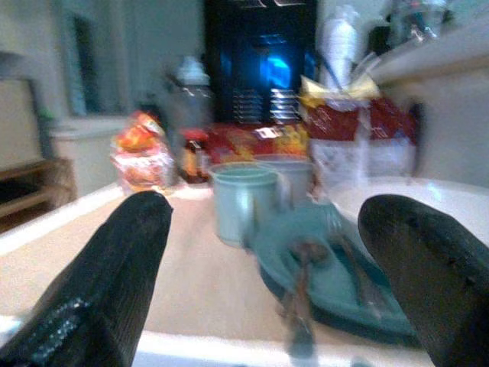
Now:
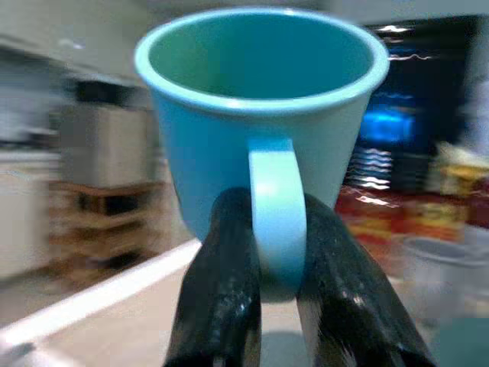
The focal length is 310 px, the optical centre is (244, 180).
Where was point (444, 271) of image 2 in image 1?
[282, 170]
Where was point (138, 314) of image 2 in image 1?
[53, 251]
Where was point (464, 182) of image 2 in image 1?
[309, 109]
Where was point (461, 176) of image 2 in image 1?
[308, 104]
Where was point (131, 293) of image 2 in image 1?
[44, 240]
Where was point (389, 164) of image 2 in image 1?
[263, 105]
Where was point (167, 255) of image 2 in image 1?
[75, 210]
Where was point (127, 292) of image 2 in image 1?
[40, 240]
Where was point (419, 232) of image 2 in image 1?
[280, 152]
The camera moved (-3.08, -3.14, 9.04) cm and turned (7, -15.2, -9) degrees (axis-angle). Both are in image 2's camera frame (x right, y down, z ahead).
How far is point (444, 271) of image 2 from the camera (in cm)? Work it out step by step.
Same point in image 1: (282, 170)
Lens distortion: small
With the camera's turn undone = (282, 170) rotated by (-7, 15.2, 9) degrees = (369, 222)
Parallax in x = 369 - 444 = -75 px
Pixels from centre = 369 - 244 = 125 px
Depth = (focal length * move right - pixels from centre * move ahead) / parallax = (310 * (-3.08) - 125 * 9.04) / (-75) = (-954.8 - 1130) / (-75) = -2084.8 / (-75) = 27.8 cm
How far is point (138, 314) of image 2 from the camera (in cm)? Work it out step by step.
Same point in image 1: (53, 251)
Lens distortion: small
With the camera's turn undone = (53, 251) rotated by (-7, 15.2, 9) degrees = (138, 259)
Parallax in y = 259 - 314 = -55 px
Pixels from centre = 259 - 180 = 79 px
Depth = (focal length * move down - pixels from centre * move ahead) / parallax = (310 * (-3.14) - 79 * 9.04) / (-55) = (-973.4 - 714.16) / (-55) = -1687.56 / (-55) = 30.7 cm
